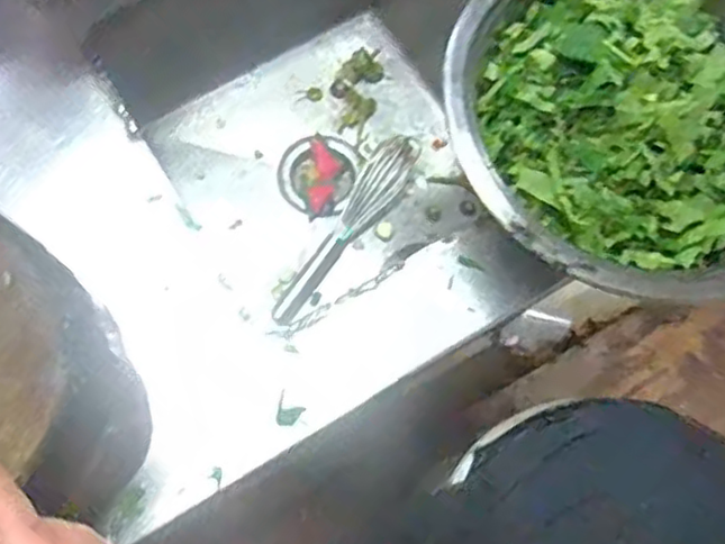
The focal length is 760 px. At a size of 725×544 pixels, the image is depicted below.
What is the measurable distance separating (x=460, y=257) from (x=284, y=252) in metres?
0.31

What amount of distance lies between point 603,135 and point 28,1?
618mm

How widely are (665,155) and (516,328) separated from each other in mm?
938

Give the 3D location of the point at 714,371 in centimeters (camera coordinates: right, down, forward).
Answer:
(67.4, 19.2, 153.6)

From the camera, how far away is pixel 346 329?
0.73 meters

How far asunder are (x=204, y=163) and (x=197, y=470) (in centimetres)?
48.8

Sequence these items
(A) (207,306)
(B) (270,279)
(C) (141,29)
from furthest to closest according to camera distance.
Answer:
(B) (270,279) > (C) (141,29) > (A) (207,306)

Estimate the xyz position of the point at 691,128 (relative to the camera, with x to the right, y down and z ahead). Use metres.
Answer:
(0.285, -0.125, 0.691)

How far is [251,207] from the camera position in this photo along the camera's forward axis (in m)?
1.02

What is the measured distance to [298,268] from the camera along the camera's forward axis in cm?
99.0

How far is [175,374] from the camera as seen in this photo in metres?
0.71

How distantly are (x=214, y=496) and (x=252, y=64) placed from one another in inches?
24.79

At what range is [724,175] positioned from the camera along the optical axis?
2.382 feet

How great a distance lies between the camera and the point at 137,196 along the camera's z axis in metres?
0.75

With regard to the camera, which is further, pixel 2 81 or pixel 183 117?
pixel 183 117

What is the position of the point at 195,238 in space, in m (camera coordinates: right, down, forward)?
(-0.169, -0.033, 0.748)

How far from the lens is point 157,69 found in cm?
95.0

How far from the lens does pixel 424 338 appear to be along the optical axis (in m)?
0.73

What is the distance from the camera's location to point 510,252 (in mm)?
770

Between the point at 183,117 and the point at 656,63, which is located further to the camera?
the point at 183,117

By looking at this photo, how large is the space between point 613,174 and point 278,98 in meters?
0.53

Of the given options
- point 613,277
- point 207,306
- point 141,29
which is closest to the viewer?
point 613,277

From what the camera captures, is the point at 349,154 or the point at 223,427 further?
the point at 349,154
